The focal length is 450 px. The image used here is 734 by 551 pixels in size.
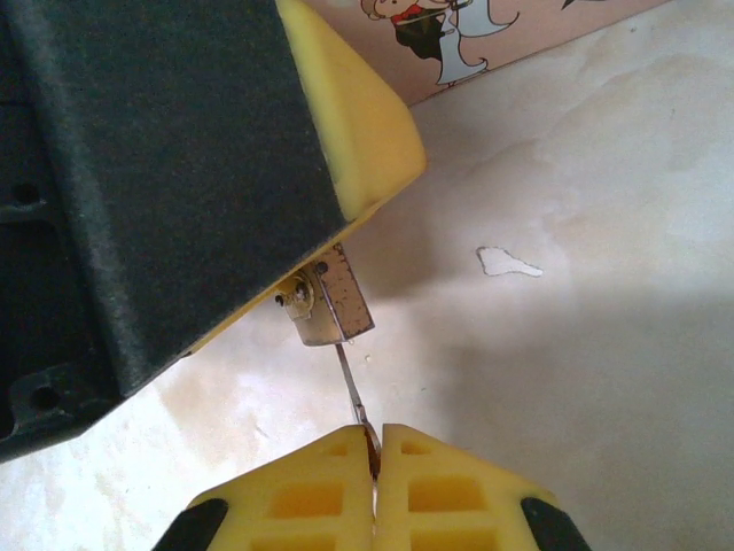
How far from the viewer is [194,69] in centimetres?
6.0

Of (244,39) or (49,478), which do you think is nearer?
(244,39)

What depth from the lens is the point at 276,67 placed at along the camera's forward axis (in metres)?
0.06

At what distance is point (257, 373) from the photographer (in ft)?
0.49

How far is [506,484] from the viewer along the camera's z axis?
0.07 meters

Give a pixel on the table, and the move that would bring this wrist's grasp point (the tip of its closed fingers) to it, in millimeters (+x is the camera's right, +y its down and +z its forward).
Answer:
(596, 379), offset (46, -15, -3)

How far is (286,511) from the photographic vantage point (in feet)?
0.24

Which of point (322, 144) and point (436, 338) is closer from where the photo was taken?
point (322, 144)

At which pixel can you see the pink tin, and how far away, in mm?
(505,35), 105 mm

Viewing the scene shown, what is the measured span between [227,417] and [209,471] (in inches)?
0.79

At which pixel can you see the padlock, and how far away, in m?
[327, 308], 0.089 m

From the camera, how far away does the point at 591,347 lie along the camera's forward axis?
0.303ft

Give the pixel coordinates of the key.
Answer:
(353, 396)

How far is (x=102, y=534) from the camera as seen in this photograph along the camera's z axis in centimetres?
18.8

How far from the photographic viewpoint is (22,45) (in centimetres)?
5.5

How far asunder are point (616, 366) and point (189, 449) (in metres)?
0.14

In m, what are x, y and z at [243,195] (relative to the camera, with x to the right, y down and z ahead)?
(-0.017, -0.011, 0.061)

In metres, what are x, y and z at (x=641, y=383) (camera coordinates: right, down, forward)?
(0.053, 0.020, 0.086)

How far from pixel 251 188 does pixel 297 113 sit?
1.4cm

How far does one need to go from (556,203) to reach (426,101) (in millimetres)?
52

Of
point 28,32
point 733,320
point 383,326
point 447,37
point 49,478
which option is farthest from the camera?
point 49,478
